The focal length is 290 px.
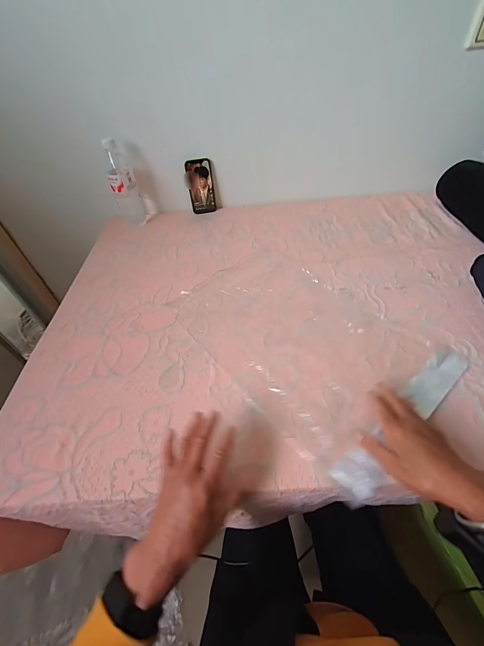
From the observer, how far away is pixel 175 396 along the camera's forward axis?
1.560 feet

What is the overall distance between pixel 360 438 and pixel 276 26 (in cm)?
106.0

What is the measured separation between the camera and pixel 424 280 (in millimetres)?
612

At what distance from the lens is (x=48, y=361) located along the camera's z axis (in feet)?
1.769

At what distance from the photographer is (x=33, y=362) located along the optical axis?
0.541 meters

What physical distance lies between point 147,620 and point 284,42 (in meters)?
1.221

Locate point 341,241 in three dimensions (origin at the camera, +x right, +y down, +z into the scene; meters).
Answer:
(0.254, -0.208, 0.741)

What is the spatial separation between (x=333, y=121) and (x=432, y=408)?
0.871 metres

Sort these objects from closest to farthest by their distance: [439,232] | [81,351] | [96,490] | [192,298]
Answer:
[96,490], [81,351], [192,298], [439,232]

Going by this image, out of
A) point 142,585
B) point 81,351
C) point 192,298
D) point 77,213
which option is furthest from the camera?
point 77,213

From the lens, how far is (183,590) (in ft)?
2.741

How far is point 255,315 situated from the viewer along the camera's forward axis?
57.8 centimetres

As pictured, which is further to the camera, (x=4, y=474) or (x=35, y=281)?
(x=35, y=281)

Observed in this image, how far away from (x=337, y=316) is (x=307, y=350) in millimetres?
103

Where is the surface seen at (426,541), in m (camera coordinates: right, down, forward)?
(0.393, 0.465, 0.616)

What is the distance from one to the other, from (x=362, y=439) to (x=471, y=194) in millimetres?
683

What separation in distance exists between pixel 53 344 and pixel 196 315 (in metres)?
0.282

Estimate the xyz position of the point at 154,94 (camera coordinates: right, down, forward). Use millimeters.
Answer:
(-267, -698, 884)

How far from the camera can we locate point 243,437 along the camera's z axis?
1.387 ft

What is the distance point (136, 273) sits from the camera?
0.705 meters

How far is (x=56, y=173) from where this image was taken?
793mm

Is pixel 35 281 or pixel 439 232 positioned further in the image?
pixel 35 281

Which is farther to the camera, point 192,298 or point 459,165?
point 459,165
